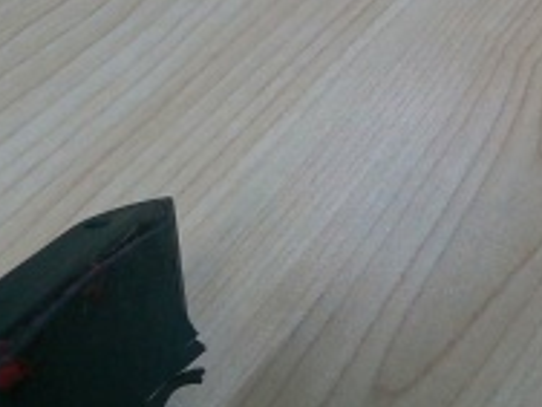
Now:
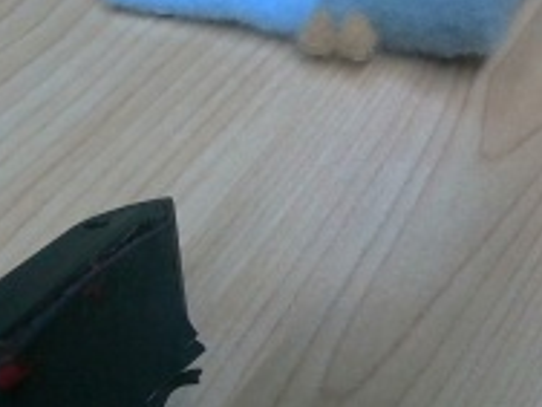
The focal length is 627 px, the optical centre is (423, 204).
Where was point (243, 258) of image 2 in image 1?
[298, 249]
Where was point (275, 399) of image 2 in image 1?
[328, 393]
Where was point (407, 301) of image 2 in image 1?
[463, 300]
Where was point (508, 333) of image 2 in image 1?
out of view
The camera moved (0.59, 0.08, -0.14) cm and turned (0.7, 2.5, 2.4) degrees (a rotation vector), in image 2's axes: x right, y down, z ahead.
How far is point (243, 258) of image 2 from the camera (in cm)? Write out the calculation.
In image 1: (298, 249)
Lens distortion: small
Without the rotation = (298, 249) rotated by (-0.7, -2.5, -2.4) degrees = (271, 263)
Parallax in x = 271 − 243 = 28 px
Pixels from centre = 271 − 423 = -152 px
Depth = (focal length × move right − pixels from centre × move ahead) / parallax = (627 × 0.59 − (-152) × (-0.14)) / 28 = (369.93 − 21.28) / 28 = 348.65 / 28 = 12.5 cm
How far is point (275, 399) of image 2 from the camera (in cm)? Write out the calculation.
In image 1: (328, 393)
Lens distortion: small
Without the rotation = (328, 393) rotated by (-0.7, -2.5, -2.4) degrees = (308, 407)
Parallax in x = 308 − 275 = 33 px
Pixels from centre = 308 − 423 = -115 px
Depth = (focal length × move right − pixels from centre × move ahead) / parallax = (627 × 0.59 − (-115) × (-0.14)) / 33 = (369.93 − 16.1) / 33 = 353.83 / 33 = 10.7 cm
